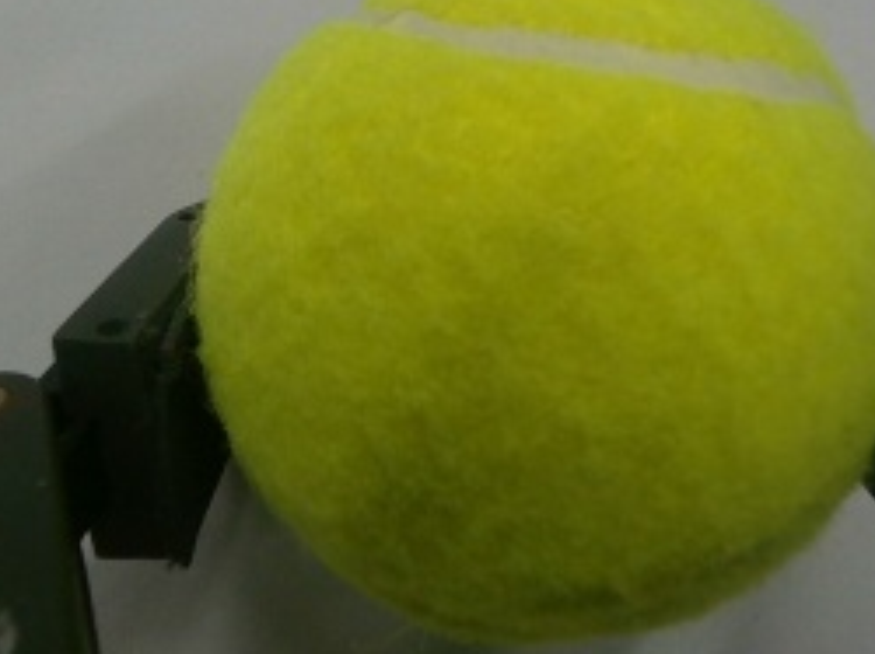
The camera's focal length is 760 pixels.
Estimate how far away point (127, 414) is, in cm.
6.9
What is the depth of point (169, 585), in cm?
9.3
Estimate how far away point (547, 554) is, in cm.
4.6
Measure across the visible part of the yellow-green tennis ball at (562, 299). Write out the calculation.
Real size ≈ 4.9 cm
Edge pixels: (355, 19), (765, 573)
Size in the image = √((765 - 355)² + (573 - 19)²) = 689 px
